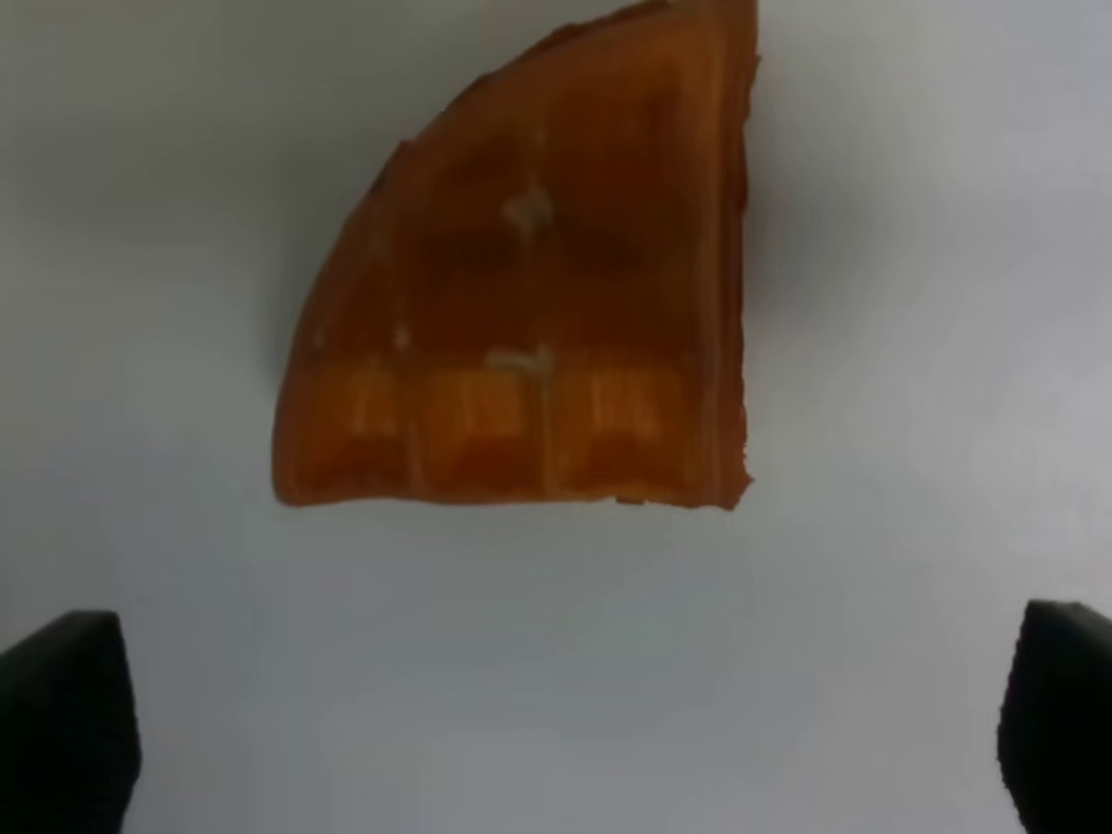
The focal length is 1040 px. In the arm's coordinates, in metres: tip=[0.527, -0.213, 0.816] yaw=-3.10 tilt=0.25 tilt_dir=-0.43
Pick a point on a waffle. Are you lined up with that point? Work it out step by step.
Waffle: pixel (518, 330)
Where the gripper would land: (657, 503)
Offset right in the picture ≈ -0.022 m
Offset up in the picture ≈ 0.030 m
Picture right, in the arm's axes = (cos(yaw), sin(yaw)) = (cos(-3.10), sin(-3.10)) = (-0.999, -0.042)
Picture up, in the arm's axes = (-sin(yaw), cos(yaw)) = (0.042, -0.999)
Move = offset right × picture right + offset up × picture up = -0.022 × (-0.999, -0.042) + 0.030 × (0.042, -0.999) = (0.023, -0.029) m
Goal = tip + move = (0.527, -0.213) + (0.023, -0.029) = (0.550, -0.242) m
Length of the move = √(0.023² + (-0.029)²) = 0.037 m
Lined up (within 0.02 m)? 0.037 ≥ 0.02, so no
